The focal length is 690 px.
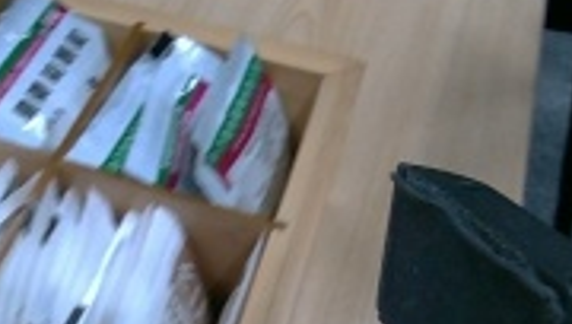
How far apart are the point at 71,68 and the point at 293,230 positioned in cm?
9.9

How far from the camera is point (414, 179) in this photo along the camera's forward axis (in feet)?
0.298

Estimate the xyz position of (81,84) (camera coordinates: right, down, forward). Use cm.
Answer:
(-7.1, -2.8, 23.5)

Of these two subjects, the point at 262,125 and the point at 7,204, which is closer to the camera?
the point at 7,204

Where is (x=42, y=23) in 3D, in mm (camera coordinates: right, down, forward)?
(-86, -50, 237)

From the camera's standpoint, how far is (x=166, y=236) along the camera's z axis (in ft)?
0.644

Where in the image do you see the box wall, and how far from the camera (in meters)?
(287,265), 0.190 meters

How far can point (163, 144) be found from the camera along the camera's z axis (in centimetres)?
21.5

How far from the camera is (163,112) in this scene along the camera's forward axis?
22.9 cm

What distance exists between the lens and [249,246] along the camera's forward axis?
0.202 metres

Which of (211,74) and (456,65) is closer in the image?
(211,74)

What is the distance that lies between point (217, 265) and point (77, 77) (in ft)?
0.275

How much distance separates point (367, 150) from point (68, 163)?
0.164 m

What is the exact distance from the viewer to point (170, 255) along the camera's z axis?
195 mm

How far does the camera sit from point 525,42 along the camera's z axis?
401 mm

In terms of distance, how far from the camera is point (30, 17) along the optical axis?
0.236m

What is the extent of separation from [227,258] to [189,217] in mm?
18

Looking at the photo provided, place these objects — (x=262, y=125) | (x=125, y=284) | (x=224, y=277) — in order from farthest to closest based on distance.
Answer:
(x=262, y=125)
(x=224, y=277)
(x=125, y=284)
